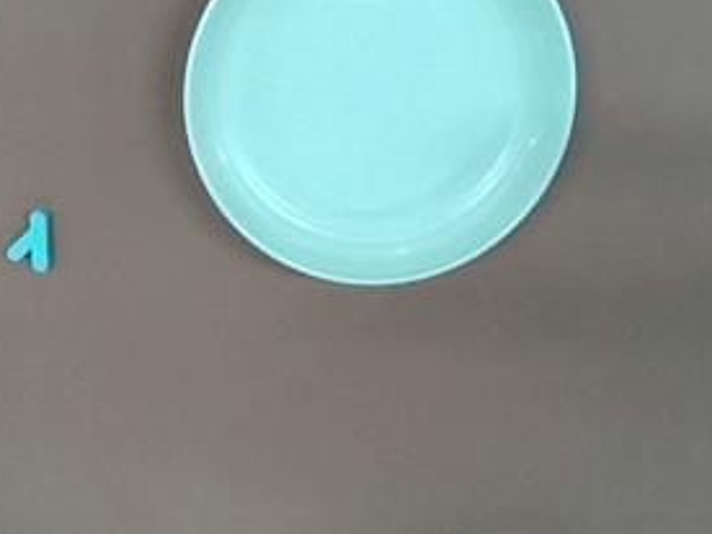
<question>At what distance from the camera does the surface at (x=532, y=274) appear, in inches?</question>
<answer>23 in.</answer>
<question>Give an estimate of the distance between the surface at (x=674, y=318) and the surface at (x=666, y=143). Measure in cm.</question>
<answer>10 cm.</answer>
